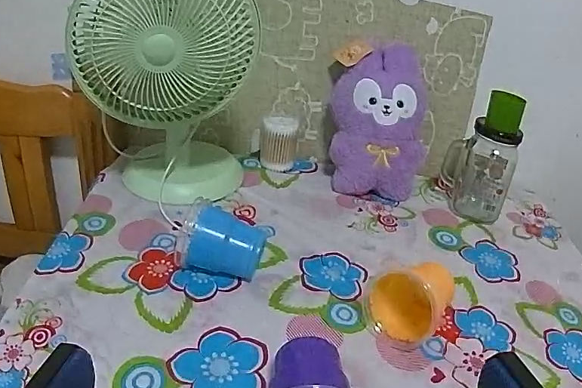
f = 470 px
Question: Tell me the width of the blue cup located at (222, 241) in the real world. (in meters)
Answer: 0.076 m

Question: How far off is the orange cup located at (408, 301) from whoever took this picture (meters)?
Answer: 0.441 m

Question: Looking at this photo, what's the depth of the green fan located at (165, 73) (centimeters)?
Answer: 47.0 cm

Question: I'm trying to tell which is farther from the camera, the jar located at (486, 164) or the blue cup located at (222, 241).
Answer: the jar

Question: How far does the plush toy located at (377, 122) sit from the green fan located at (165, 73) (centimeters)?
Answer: 29.8 cm

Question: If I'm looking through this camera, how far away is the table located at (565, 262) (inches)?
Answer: 22.5 in

